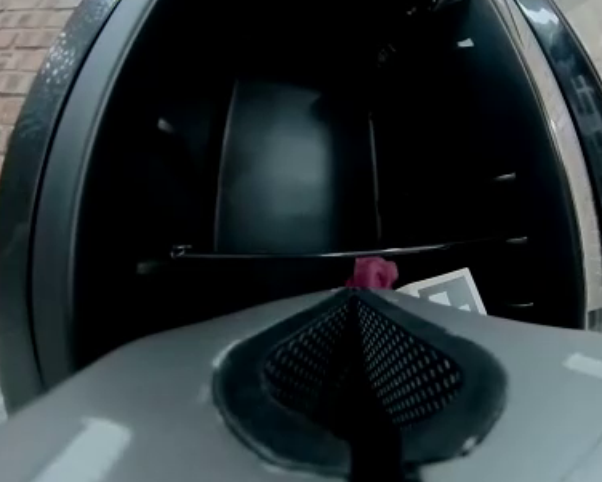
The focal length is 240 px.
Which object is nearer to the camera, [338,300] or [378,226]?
[338,300]

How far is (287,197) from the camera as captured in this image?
1.301 ft

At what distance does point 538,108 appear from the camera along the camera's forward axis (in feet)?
0.464

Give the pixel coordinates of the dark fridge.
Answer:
(84,122)

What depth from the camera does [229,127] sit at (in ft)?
1.204

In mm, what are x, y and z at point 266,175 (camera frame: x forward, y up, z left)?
(387, 104, 58)

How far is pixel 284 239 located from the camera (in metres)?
0.396

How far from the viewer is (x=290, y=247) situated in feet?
1.308

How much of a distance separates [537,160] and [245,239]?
39.1 cm

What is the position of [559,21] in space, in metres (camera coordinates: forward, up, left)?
(0.090, 0.221, -0.274)

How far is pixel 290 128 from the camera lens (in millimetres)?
396

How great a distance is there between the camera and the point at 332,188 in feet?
1.359

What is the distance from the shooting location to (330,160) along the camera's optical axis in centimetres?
41.4

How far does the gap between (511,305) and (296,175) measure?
0.357m

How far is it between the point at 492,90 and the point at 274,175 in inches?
13.47

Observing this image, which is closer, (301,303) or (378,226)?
(301,303)

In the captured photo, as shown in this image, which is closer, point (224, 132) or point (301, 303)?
point (301, 303)

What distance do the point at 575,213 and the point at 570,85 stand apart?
0.134 m
